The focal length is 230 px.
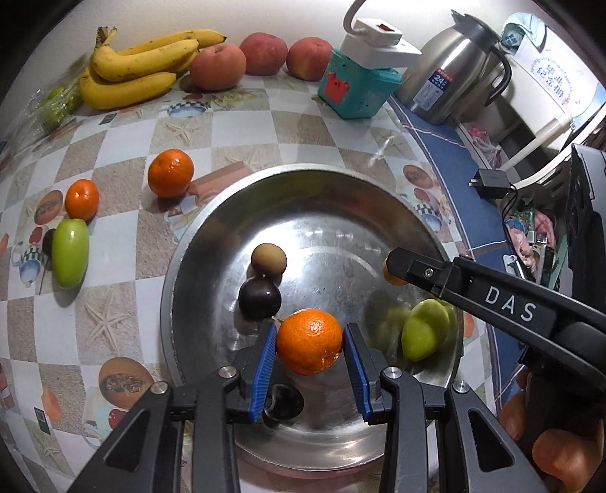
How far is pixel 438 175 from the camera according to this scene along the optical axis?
0.944ft

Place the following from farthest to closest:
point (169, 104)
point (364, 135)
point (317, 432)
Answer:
1. point (364, 135)
2. point (169, 104)
3. point (317, 432)

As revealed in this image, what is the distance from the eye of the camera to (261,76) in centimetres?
25.5

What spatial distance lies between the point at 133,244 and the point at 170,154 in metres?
0.08

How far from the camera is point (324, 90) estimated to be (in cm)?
25.2

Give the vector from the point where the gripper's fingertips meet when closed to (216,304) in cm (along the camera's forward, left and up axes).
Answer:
(2.1, 6.3, 0.9)

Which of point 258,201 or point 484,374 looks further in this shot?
point 484,374

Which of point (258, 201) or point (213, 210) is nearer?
point (213, 210)

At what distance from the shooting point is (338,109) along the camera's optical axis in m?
0.26

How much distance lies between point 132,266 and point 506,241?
540mm

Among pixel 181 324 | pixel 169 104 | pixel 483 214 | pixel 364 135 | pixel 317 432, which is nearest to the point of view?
pixel 181 324

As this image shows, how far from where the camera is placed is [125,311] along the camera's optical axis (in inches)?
5.18

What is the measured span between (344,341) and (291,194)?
11.9cm

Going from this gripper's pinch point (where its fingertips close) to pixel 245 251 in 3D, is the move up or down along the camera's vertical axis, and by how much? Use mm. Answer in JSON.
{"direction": "up", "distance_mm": 47}

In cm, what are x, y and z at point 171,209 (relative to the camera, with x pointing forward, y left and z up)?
(16.4, 11.2, 4.7)

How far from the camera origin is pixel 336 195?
19.3 cm

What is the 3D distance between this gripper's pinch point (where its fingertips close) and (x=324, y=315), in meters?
0.02

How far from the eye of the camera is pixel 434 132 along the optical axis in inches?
13.63

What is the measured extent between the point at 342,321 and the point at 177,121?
26.3cm

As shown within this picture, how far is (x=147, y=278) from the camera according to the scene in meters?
0.14

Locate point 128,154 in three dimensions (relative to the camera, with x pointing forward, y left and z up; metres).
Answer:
(0.162, 0.180, 0.113)

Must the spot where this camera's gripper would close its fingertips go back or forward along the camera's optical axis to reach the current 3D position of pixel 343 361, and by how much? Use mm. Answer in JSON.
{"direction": "forward", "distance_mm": 38}

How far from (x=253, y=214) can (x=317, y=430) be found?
0.17 meters

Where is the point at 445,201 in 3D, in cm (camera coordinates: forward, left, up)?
(26.9, -18.9, 8.9)

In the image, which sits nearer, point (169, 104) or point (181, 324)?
point (181, 324)

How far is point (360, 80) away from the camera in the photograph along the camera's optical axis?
0.20 meters

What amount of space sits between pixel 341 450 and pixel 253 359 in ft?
0.38
